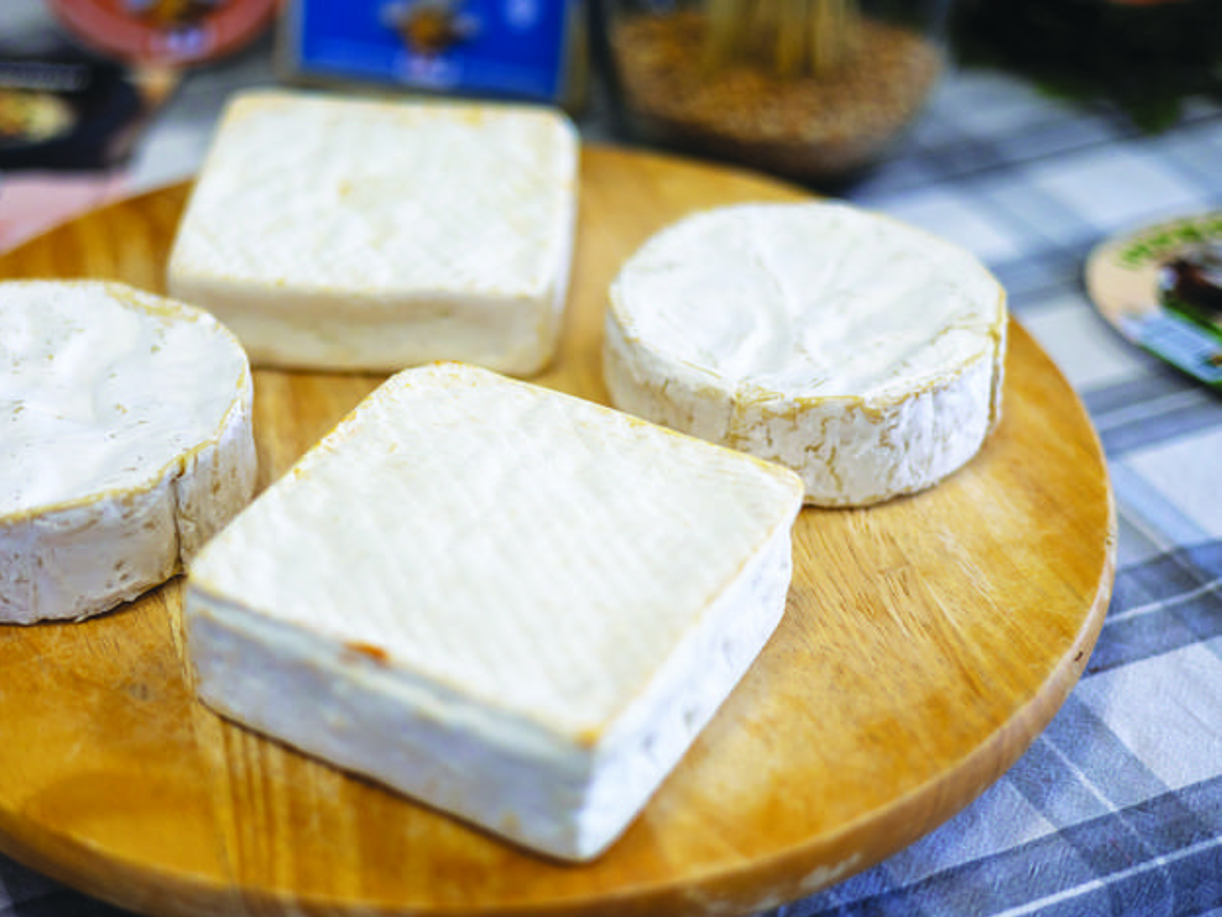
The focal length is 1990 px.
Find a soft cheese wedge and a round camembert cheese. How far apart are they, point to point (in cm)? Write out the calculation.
Soft cheese wedge: pixel (498, 600), depth ≈ 44.9 cm
Round camembert cheese: pixel (40, 445), depth ≈ 49.3 cm
Gap in the image plane ≈ 11.9 cm
Depth gap = 49.3 − 44.9 = 4.4 cm
Straight-line distance = √(gap in the image plane² + depth gap²) = √(11.9² + 4.4²) = 12.7 cm
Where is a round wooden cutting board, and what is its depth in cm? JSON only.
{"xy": [425, 882], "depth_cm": 43.4}
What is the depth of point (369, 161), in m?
0.619
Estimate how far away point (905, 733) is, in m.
0.468
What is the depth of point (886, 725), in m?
0.470
